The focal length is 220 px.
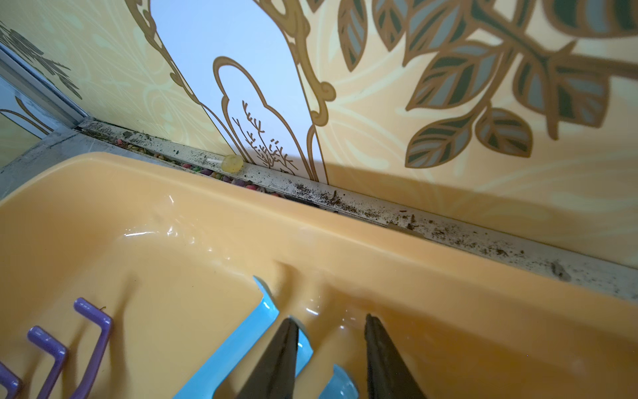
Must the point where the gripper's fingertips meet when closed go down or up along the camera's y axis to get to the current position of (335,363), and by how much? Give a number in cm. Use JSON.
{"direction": "down", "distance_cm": 3.1}

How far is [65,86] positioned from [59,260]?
36.7cm

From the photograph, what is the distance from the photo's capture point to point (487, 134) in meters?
0.109

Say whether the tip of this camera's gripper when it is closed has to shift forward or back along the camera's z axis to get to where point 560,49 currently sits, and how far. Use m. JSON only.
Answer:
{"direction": "back", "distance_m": 0.018}

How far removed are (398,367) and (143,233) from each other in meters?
0.208

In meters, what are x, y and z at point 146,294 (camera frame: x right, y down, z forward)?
(-0.125, 0.062, 0.158)

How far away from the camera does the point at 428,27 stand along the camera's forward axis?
0.089m

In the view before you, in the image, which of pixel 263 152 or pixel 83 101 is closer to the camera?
pixel 263 152

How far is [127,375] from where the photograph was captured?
0.129m

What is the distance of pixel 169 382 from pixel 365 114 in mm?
177

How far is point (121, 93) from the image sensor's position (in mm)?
269

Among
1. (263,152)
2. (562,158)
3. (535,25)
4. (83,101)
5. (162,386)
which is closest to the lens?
(535,25)

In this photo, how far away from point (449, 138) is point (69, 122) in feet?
2.068

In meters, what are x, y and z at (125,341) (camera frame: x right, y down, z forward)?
(-0.124, 0.082, 0.140)

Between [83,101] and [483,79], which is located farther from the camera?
[83,101]

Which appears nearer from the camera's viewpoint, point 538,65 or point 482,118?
point 538,65

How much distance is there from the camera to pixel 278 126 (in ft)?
0.576

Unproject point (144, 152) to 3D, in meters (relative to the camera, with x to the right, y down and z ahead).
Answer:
(-0.244, -0.062, 0.305)

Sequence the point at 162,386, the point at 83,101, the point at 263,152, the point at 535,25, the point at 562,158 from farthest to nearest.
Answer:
1. the point at 83,101
2. the point at 263,152
3. the point at 162,386
4. the point at 562,158
5. the point at 535,25

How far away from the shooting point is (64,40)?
23.8 cm

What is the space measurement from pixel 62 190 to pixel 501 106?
261mm

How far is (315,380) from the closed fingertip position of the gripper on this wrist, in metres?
0.042

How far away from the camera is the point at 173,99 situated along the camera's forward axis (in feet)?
0.732

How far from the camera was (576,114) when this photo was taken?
0.088 meters

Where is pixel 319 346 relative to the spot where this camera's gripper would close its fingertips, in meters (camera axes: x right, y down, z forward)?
(-0.003, 0.026, 0.031)

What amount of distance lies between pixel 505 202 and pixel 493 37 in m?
0.087

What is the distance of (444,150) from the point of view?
4.94 inches
